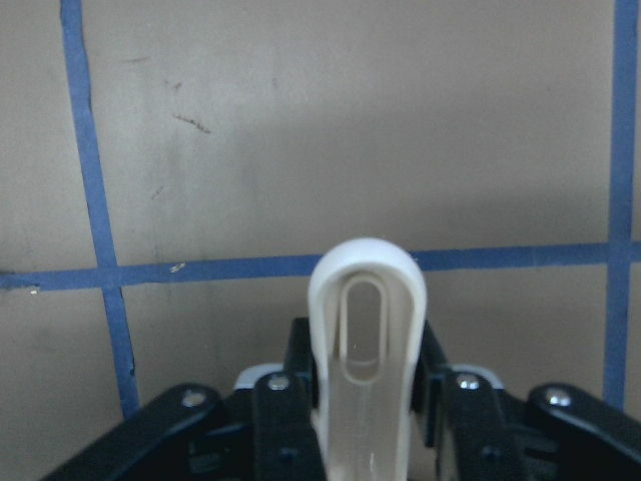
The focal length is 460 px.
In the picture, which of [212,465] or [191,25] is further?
[191,25]

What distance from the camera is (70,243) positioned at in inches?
8.87

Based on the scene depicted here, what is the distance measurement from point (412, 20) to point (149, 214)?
0.487ft

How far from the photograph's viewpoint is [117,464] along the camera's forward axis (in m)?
0.084

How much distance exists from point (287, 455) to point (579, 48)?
20.1 cm

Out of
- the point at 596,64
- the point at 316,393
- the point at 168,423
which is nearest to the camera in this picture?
the point at 168,423

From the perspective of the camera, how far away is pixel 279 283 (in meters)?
0.220

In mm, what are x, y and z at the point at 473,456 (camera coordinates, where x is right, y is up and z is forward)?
(26, -39, 82)

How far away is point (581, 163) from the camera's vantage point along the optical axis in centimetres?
20.3

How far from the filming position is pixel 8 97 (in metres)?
0.219

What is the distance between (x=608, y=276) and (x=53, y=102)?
0.878 ft

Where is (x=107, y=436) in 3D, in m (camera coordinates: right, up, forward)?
(-0.043, -0.039, 0.091)

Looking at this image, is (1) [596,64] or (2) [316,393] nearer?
(2) [316,393]

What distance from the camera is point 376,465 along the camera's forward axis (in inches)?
6.12

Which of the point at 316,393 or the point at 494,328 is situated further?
the point at 494,328

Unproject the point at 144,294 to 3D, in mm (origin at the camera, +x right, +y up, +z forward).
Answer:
(-88, -27, 226)

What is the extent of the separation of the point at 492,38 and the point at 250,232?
137mm

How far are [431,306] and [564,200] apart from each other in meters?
0.075

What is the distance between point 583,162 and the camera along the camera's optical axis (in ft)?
0.664

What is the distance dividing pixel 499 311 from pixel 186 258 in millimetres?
149

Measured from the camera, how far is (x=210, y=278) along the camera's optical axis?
0.222 metres

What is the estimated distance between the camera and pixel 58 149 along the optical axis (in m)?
0.220

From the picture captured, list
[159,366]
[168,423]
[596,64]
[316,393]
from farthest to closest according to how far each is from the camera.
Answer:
[159,366], [596,64], [316,393], [168,423]
